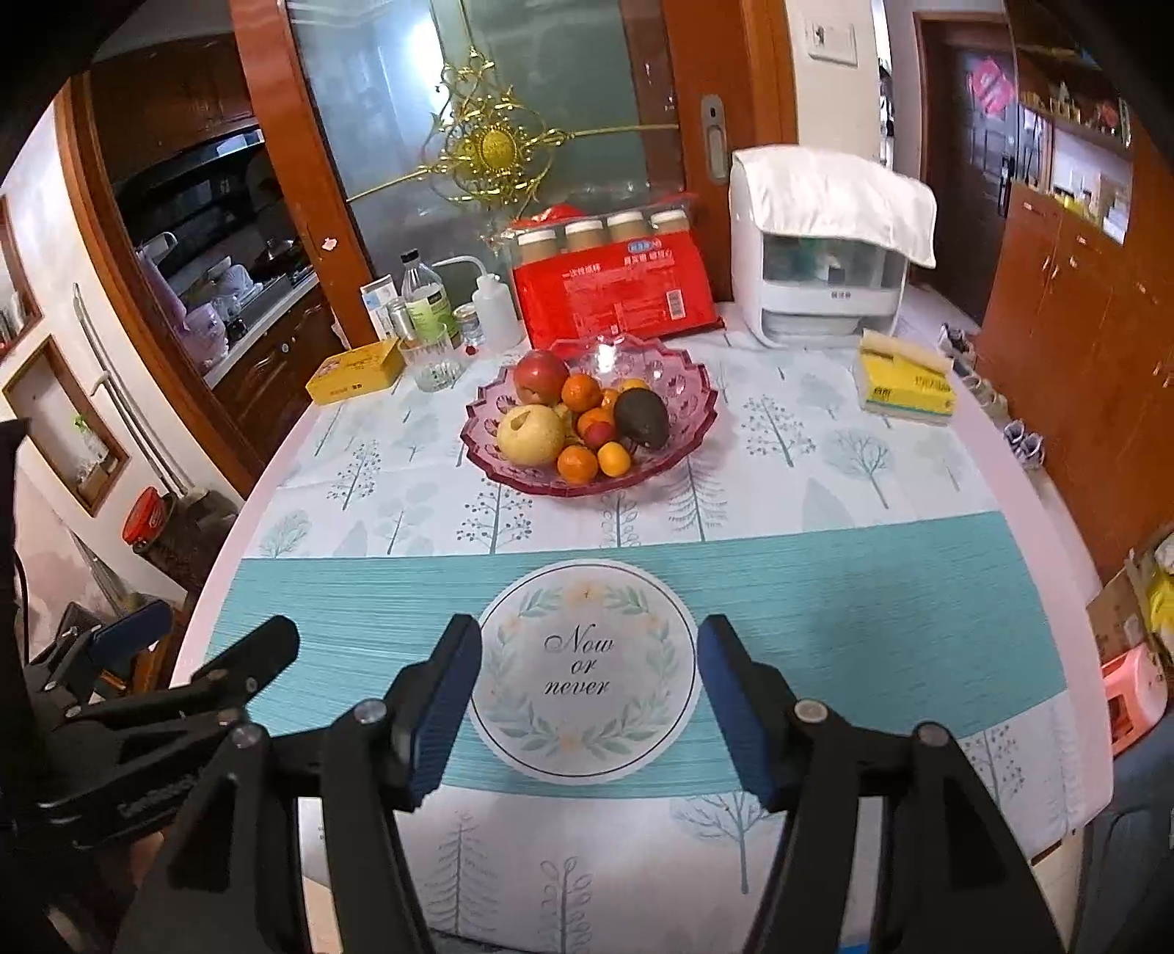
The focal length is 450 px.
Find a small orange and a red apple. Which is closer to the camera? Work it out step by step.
Small orange: at (577, 461), depth ≈ 44.0 cm
Red apple: at (540, 376), depth ≈ 49.6 cm
Depths: 44.0 < 49.6
Closer to the camera: small orange
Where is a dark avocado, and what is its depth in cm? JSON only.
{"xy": [642, 415], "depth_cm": 45.7}
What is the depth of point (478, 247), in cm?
71.4
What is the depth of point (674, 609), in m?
0.38
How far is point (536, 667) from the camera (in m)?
0.36
